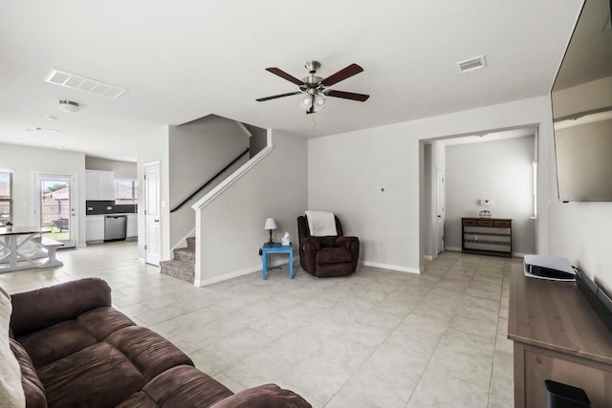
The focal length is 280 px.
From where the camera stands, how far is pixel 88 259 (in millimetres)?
6250

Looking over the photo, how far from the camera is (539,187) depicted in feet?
12.9

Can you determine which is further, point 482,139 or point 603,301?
point 482,139

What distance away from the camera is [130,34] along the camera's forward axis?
2.30m

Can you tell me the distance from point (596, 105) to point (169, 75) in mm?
3391

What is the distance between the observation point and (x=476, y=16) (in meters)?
2.09

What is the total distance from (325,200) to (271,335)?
3.70 m

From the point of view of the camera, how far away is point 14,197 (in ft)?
22.7

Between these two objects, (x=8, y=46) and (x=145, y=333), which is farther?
(x=8, y=46)

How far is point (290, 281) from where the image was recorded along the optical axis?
4.46m

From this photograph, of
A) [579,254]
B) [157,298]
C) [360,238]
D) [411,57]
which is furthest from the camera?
[360,238]

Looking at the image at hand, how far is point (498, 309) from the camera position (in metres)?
3.25

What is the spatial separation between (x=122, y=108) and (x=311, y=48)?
10.3 feet

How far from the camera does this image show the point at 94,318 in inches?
75.1

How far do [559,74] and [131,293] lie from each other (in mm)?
5034

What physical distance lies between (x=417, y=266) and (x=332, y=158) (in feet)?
8.72

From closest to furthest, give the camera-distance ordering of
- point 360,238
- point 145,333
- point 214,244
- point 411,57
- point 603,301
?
point 603,301 < point 145,333 < point 411,57 < point 214,244 < point 360,238

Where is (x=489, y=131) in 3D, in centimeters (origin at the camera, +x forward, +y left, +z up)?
(420, -272, 108)

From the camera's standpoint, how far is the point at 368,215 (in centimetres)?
544

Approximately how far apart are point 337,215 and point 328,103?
255 cm

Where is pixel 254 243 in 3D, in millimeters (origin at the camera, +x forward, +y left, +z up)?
(5086, 920, -705)

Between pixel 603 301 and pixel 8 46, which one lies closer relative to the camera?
pixel 603 301

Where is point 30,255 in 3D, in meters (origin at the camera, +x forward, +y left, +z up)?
(6.53, 6.37, -1.19)
